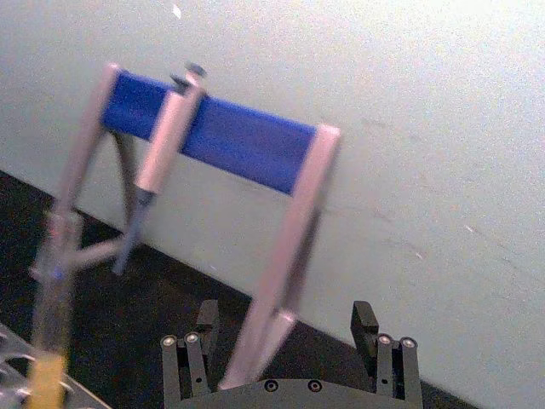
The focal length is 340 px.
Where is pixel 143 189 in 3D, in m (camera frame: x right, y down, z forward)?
(-0.128, -0.015, 0.336)

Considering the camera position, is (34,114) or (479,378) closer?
(479,378)

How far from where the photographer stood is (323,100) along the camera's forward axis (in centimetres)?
41.3

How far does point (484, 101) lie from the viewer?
35.0 centimetres

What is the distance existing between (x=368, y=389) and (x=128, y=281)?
0.333m

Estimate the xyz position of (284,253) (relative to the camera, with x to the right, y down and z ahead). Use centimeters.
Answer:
(1.3, 4.5, 30.9)

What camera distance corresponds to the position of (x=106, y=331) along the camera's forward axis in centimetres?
36.5

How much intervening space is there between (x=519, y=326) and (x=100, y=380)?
44.8cm

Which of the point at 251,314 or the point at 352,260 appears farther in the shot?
the point at 352,260

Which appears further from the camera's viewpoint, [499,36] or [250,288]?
[250,288]

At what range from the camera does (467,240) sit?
0.382m

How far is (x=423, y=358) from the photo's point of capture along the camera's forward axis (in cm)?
42.4

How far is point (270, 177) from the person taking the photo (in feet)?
1.060

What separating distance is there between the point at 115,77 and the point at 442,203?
16.07 inches

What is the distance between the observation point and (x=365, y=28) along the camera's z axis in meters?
0.378

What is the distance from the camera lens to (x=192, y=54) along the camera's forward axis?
1.541ft

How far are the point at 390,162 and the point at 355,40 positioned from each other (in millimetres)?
147
